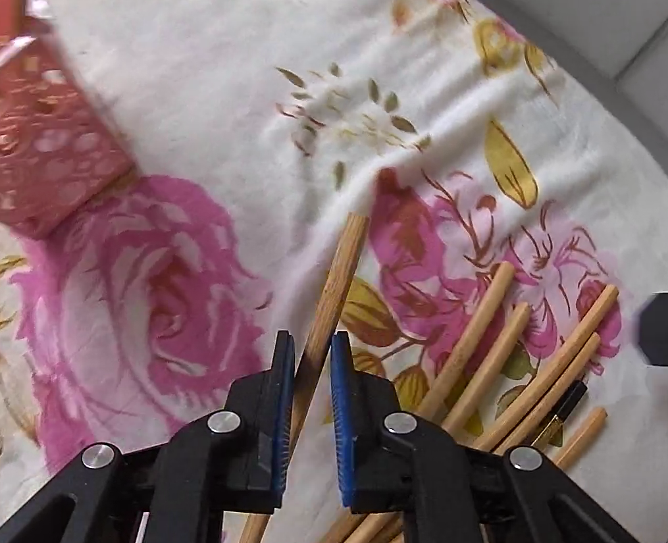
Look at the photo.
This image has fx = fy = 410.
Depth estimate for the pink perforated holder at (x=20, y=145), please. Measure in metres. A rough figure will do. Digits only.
0.11

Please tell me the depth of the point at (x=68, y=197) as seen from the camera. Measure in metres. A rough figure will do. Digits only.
0.15

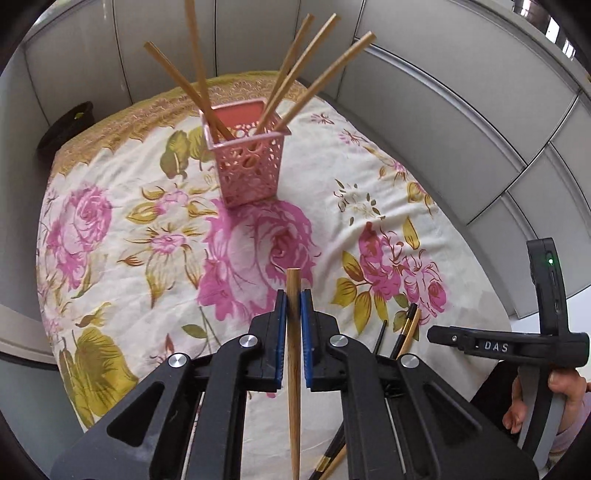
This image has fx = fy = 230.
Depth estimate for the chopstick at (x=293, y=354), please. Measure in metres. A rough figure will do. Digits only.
0.12

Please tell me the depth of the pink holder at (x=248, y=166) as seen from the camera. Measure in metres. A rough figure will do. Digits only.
0.22

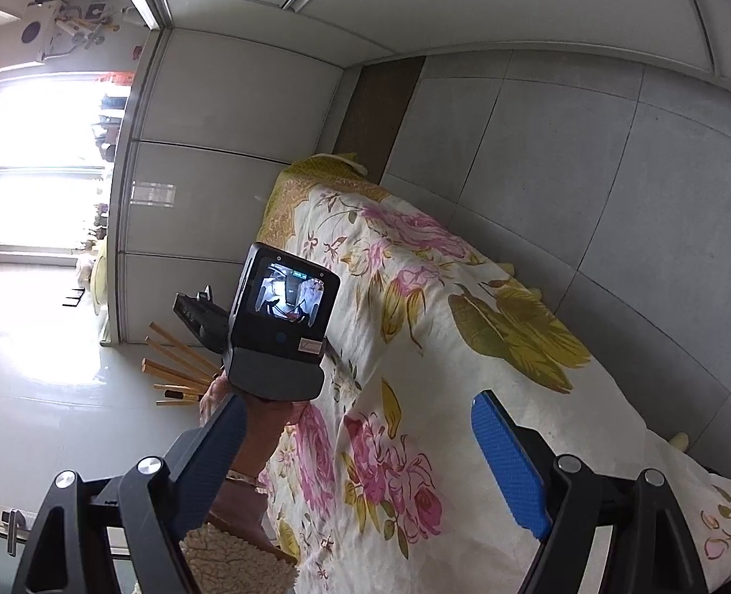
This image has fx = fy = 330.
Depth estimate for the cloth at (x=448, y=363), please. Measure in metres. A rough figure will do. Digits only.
0.22

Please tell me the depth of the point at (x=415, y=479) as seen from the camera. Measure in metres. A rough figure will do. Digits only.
0.23

